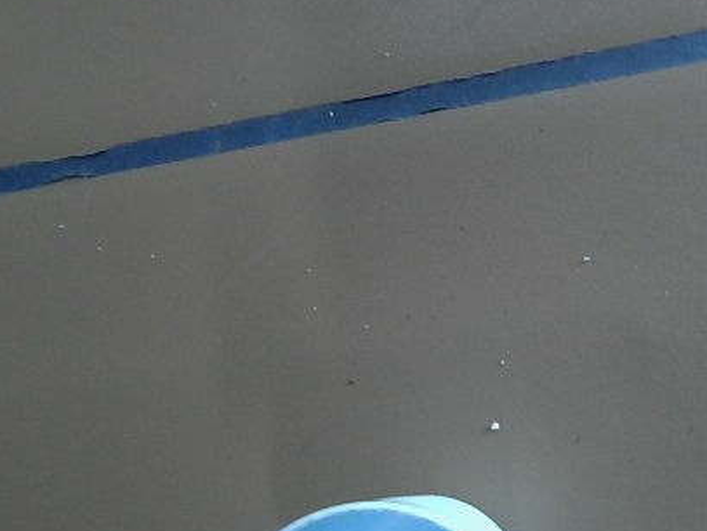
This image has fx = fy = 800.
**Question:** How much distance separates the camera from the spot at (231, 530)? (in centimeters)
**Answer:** 26.8 cm

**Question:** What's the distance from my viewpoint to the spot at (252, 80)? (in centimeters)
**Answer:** 28.6 cm

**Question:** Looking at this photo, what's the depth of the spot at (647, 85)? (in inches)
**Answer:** 10.0 in

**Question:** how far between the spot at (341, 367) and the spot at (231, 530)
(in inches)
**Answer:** 2.6 in

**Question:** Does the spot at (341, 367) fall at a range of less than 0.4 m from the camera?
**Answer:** Yes

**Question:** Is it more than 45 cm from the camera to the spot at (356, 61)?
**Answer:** No

